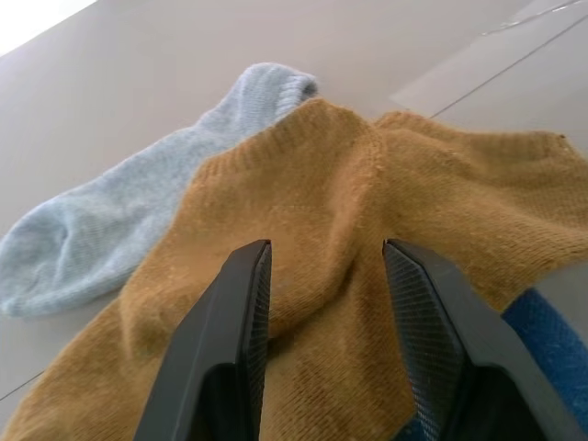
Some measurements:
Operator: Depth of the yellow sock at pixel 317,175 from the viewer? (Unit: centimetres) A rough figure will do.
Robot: approx. 14cm
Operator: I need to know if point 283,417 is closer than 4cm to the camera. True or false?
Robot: false
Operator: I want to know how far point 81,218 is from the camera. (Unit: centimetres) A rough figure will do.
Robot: approx. 19cm
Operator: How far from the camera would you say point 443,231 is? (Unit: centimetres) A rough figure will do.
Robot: approx. 12cm
